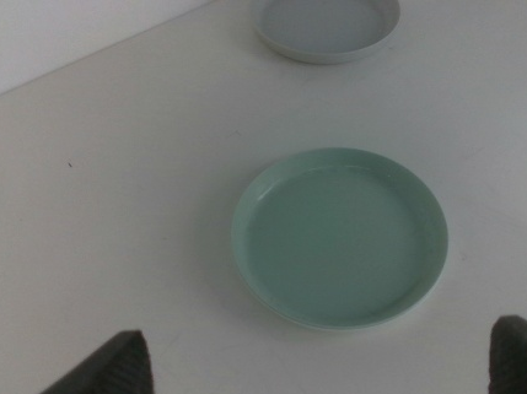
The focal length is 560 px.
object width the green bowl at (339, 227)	0.181 m
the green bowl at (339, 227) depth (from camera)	0.490 m
